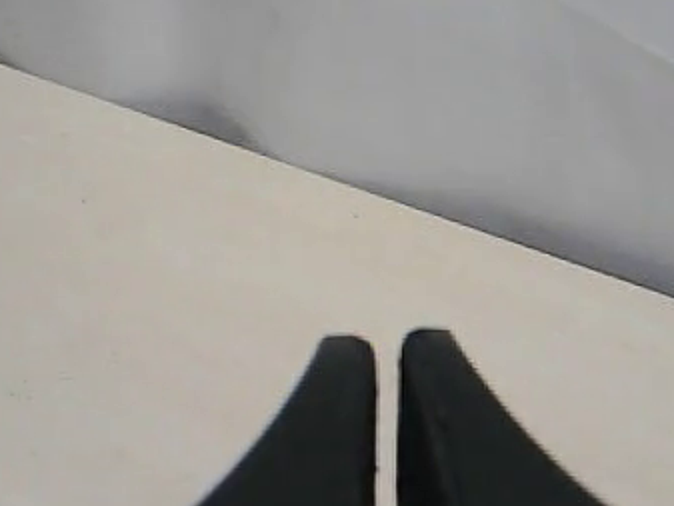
**Question:** I need to know: is the spot at pixel (x=615, y=71) nearer the camera than the spot at pixel (x=83, y=55) is? Answer yes or no.
**Answer:** Yes.

**Question:** Let me check the distance from the spot at pixel (x=83, y=55) to the spot at pixel (x=171, y=313). Tell me briefly.
**Answer:** They're about 20.5 cm apart.

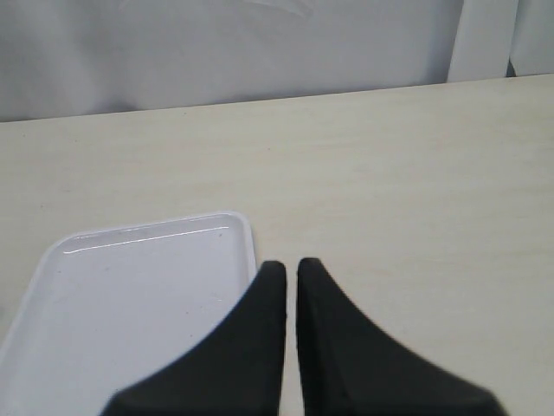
**Question:** I need to know: is the spot at pixel (x=131, y=355) nearer the camera than the spot at pixel (x=351, y=227) is? Answer yes or no.
**Answer:** Yes.

**Question:** Let me check the distance from the spot at pixel (x=131, y=355) to the spot at pixel (x=496, y=70). Tell me briefly.
**Answer:** They're about 65.1 cm apart.

